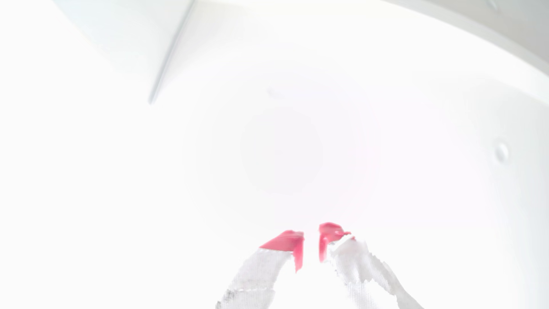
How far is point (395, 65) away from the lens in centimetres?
23.9

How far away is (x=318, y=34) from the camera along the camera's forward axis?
239 mm

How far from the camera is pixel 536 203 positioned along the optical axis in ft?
0.735

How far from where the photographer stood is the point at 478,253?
22.2 centimetres

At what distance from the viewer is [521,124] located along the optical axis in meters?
0.232

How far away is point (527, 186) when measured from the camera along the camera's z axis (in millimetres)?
226

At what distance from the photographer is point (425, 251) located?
22.3cm

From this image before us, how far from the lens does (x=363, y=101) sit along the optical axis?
0.239 metres
